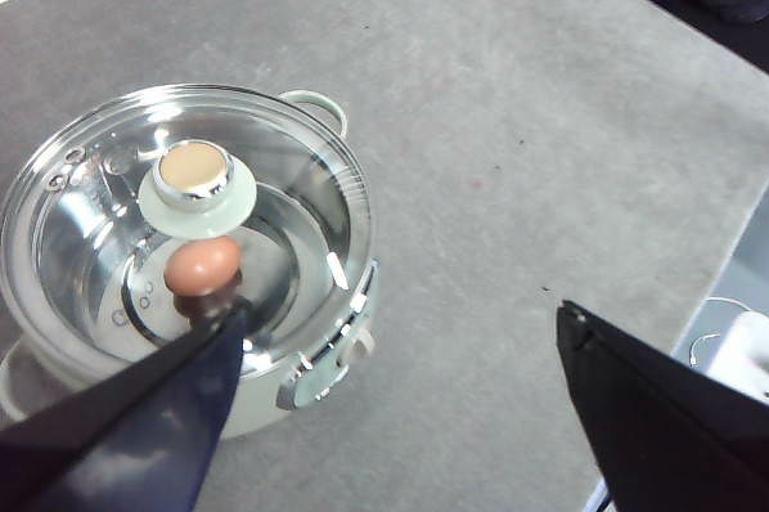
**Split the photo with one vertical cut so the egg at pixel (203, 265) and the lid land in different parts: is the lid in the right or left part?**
left

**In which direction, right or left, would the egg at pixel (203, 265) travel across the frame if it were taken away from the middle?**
left

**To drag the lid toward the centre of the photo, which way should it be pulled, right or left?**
right

